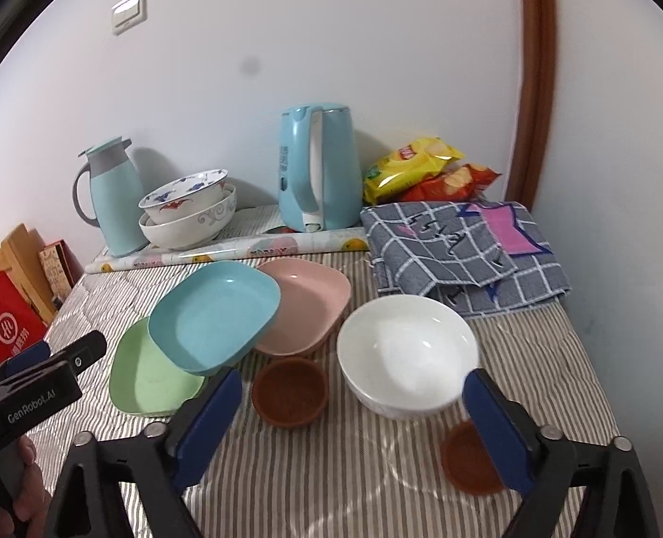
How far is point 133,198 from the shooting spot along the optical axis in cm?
47.7

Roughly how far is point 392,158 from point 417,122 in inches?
4.25

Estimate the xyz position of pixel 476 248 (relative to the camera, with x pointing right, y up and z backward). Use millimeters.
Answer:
(196, 31, -360)

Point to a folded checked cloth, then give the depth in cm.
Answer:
(465, 257), 35.2 cm

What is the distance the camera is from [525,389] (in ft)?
0.771

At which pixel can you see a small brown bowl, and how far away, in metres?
(290,391), 0.261 metres

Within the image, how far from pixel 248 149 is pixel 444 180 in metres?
0.376

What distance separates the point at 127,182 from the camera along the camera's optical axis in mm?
457

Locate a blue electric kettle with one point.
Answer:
(317, 168)

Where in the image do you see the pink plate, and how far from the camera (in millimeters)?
(305, 304), 363 millimeters

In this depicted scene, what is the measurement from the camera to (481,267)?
1.110ft

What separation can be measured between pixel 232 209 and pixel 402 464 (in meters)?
0.464

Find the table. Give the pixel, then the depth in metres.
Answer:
(394, 510), 0.169 metres

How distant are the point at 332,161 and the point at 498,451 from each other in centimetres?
41.1

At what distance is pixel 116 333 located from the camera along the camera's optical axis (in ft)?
1.141

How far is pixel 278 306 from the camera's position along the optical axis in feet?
0.916

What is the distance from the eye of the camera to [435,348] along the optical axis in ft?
0.858

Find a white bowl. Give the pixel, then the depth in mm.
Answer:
(408, 355), 269 mm

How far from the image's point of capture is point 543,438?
55 millimetres

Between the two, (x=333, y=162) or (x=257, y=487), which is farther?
(x=333, y=162)

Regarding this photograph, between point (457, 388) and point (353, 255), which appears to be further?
point (353, 255)

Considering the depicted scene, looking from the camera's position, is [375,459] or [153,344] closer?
[375,459]

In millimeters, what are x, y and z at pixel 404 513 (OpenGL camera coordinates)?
(55, -196, -166)
